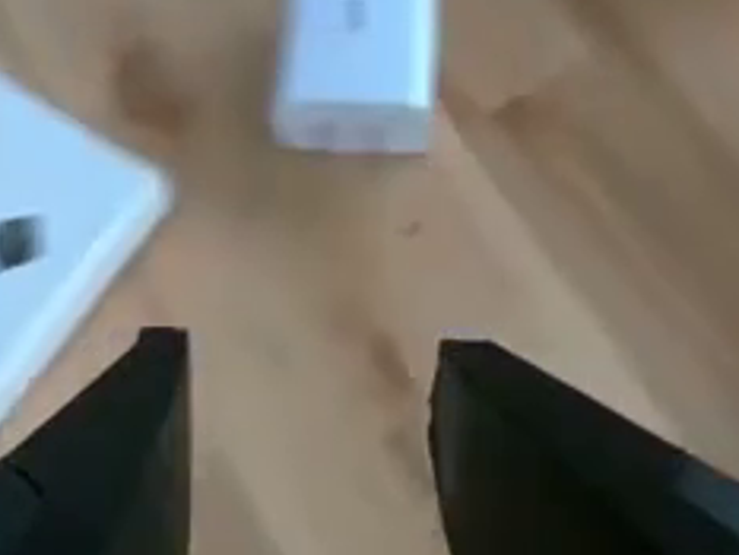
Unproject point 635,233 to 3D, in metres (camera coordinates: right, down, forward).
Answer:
(0.063, -0.011, 0.261)

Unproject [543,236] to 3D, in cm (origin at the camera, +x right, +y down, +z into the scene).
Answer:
(4.2, -1.1, 26.2)

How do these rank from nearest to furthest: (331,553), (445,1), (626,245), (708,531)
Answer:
(708,531) < (331,553) < (626,245) < (445,1)

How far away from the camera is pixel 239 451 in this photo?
0.246m

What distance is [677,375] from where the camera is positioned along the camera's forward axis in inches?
9.80

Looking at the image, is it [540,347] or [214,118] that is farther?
[214,118]

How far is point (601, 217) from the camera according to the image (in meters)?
0.263

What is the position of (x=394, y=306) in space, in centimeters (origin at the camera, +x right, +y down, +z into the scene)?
(0.5, 0.7, 25.7)

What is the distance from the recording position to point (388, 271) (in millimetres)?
260

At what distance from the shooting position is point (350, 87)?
0.249m

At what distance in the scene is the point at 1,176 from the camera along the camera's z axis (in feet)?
0.841

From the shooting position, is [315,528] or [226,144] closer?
[315,528]

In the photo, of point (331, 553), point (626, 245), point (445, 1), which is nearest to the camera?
point (331, 553)

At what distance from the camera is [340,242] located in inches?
10.36

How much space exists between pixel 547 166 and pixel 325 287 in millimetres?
64

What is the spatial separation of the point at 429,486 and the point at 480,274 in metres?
0.053

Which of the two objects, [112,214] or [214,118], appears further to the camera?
[214,118]

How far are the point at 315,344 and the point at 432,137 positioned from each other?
0.063 m

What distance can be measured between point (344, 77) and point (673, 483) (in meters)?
0.188

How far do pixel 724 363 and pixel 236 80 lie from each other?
0.141 m

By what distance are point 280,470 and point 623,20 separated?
0.149 metres

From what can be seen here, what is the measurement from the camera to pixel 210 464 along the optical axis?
24.5 cm

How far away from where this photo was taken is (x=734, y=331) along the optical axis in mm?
252
